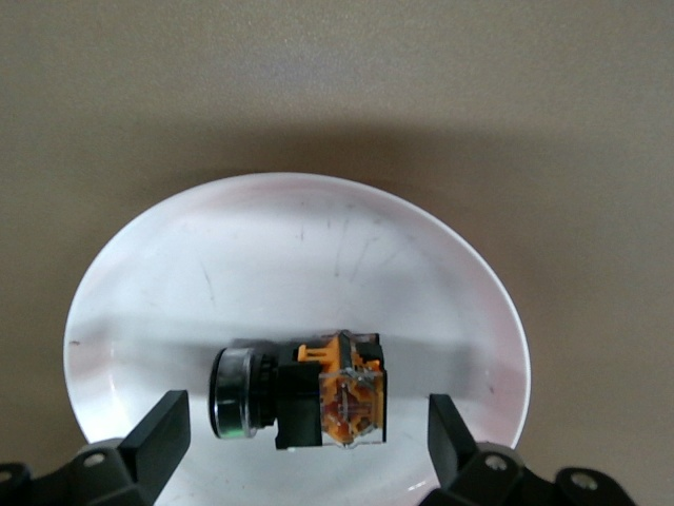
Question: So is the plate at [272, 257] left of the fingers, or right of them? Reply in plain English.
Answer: The side of the gripper that the plate at [272, 257] is on is the left.

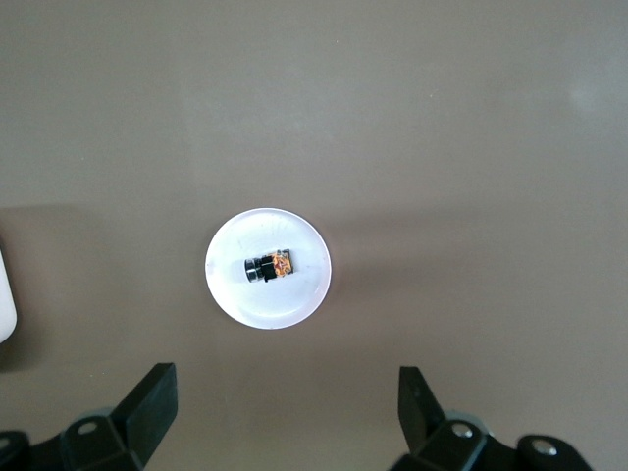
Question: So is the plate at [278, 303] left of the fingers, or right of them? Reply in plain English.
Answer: The side of the gripper that the plate at [278, 303] is on is the left.

